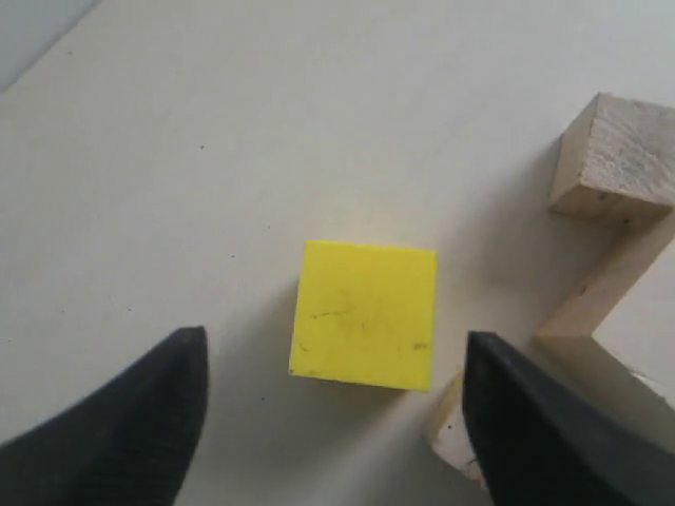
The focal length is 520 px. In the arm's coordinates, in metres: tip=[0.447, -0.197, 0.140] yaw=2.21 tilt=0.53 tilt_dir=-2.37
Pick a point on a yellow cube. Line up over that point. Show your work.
Yellow cube: pixel (364, 313)
Spot straight below the gripper: (357, 343)
Error right in the picture ≈ 0.003 m
Error up in the picture ≈ 0.013 m
Picture right, in the arm's axes = (cos(yaw), sin(yaw)) = (cos(2.21), sin(2.21)) = (-0.597, 0.803)
Picture up, in the arm's axes = (-sin(yaw), cos(yaw)) = (-0.803, -0.597)
Move = error right * picture right + error up * picture up = 0.003 * (-0.597, 0.803) + 0.013 * (-0.803, -0.597) = (-0.012, -0.005) m
New position = tip + move = (0.447, -0.197) + (-0.012, -0.005) = (0.435, -0.202) m
Length of the move = sqrt((-0.012)^2 + (-0.005)^2) = 0.013 m
Lined up already (within 0.02 m)? 0.013 < 0.02, so yes
